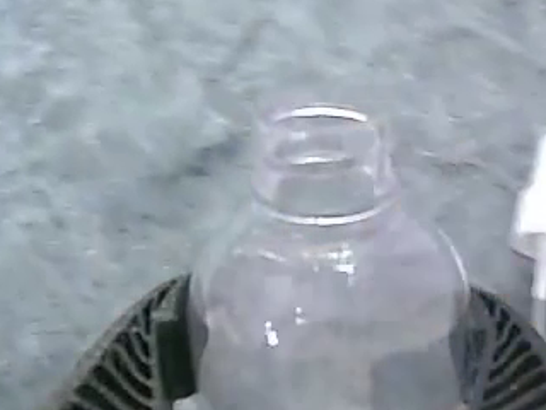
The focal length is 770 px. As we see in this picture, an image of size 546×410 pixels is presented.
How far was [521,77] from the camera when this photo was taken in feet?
0.89

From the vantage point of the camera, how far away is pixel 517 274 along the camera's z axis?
245mm

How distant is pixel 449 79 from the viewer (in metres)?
0.27

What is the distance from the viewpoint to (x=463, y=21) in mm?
278

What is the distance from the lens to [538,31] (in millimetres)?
277

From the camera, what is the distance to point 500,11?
279 mm

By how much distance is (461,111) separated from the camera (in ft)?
0.87

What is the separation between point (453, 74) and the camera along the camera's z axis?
0.886 feet

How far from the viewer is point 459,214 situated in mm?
252
